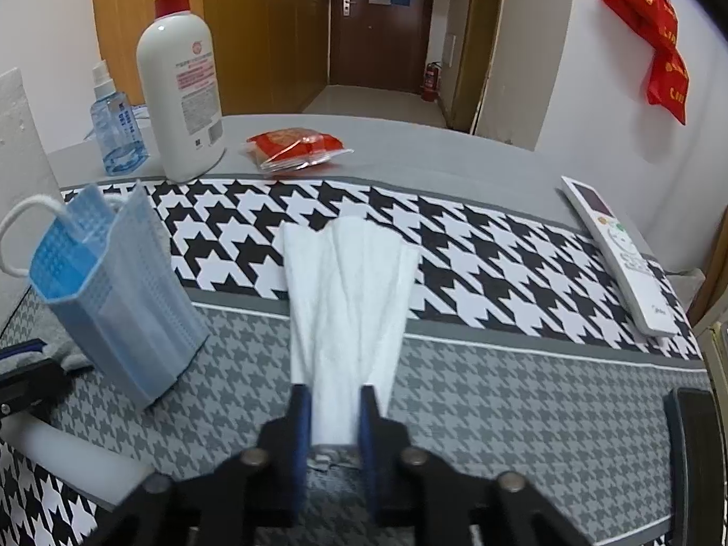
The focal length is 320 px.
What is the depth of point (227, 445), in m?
0.118
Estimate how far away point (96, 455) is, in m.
0.101
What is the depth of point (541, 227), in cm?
21.4
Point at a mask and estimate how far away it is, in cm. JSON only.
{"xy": [116, 295], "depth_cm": 7.0}
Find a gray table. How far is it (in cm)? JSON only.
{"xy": [438, 153], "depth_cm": 27.7}
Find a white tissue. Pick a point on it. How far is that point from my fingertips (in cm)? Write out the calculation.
Where the fingertips would meet: pixel (335, 400), depth ≈ 12.9 cm
White tissue: pixel (348, 295), depth ≈ 13.9 cm
Ahead = object depth - fingertip depth = 13.9 - 12.9 = 1.0 cm
Right of the fingertips ≈ 0.6 cm
Down from the fingertips ≈ -4.3 cm
Distance = √(ahead² + right² + down²) = √(1.0² + 0.6² + (-4.3)²) = 4.5 cm
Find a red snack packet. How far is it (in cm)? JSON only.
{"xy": [295, 148], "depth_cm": 22.5}
